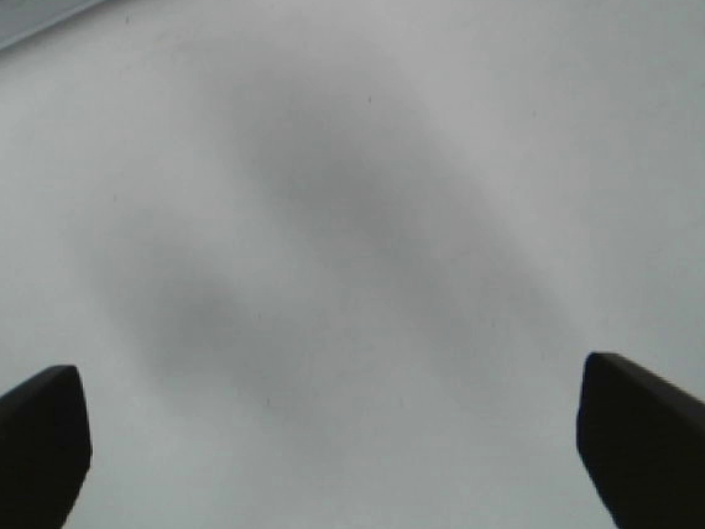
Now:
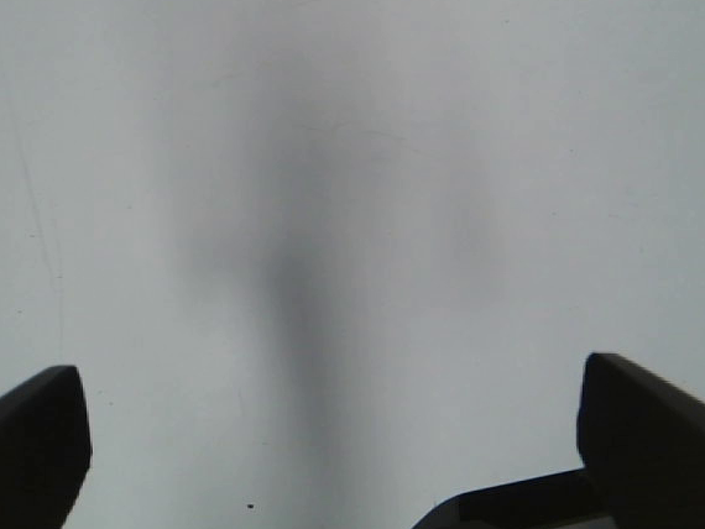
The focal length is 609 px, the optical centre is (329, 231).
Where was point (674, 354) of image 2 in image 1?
[537, 522]
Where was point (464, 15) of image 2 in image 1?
[88, 214]
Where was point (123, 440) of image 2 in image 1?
out of view
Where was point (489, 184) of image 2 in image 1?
[204, 404]
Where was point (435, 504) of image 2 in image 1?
out of view
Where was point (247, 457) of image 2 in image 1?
out of view
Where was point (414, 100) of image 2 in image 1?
[65, 340]
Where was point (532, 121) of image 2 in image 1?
[228, 305]
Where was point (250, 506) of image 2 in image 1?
out of view
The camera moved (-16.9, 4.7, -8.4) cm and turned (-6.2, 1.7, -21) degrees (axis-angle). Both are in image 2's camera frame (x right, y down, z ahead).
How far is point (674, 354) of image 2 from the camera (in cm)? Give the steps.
Match in image 1: (537, 522)
Lens distortion: small
With the camera's turn undone = (537, 522) rotated by (6.2, -1.7, 21) degrees = (408, 492)
Shift in x = 408 - 674 = -266 px
Pixels from centre = 408 - 329 = 79 px
Depth = (focal length * move right - pixels from centre * move ahead) / shift = (609 * (-16.9) - 79 * (-8.4)) / (-266) = (-10292.1 - (-663.6)) / (-266) = -9628.5 / (-266) = 36.2 cm
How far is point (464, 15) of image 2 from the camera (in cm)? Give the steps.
Match in image 1: (88, 214)
Lens distortion: small
With the camera's turn undone = (88, 214) rotated by (6.2, -1.7, 21) degrees = (98, 57)
Shift in x = 98 - 464 = -366 px
Pixels from centre = 98 - 329 = -231 px
Depth = (focal length * move right - pixels from centre * move ahead) / shift = (609 * (-16.9) - (-231) * (-8.4)) / (-366) = (-10292.1 - 1940.4) / (-366) = -12232.5 / (-366) = 33.4 cm
